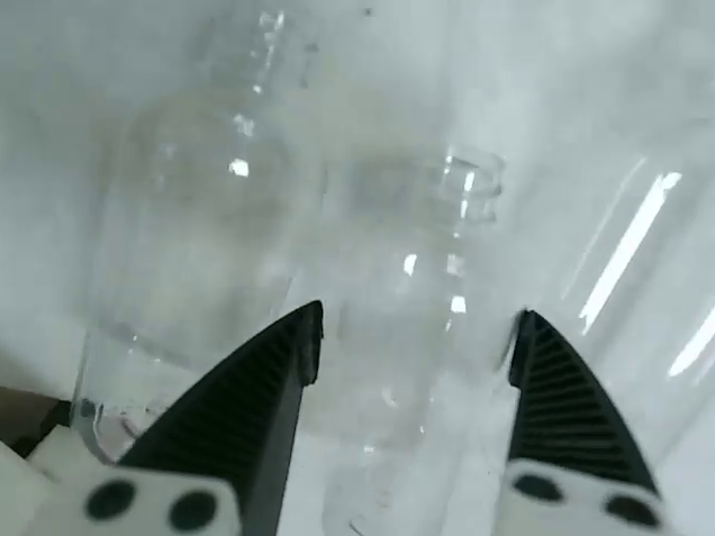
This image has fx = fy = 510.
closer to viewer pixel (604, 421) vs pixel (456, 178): Pixel (604, 421)
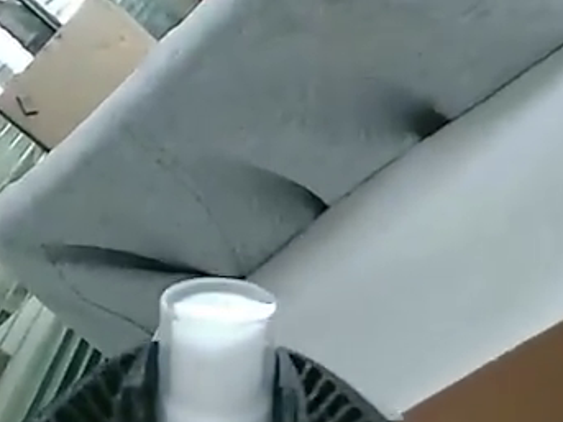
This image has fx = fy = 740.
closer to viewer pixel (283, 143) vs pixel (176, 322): Pixel (176, 322)
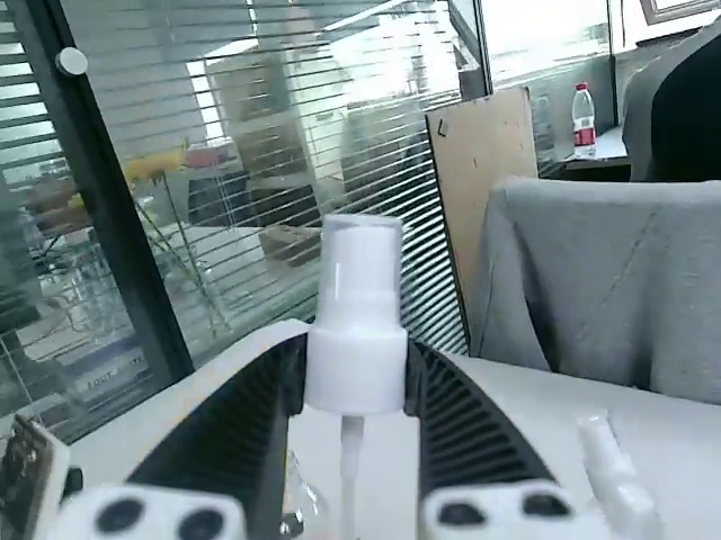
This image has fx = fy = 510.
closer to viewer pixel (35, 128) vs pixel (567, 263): Pixel (567, 263)
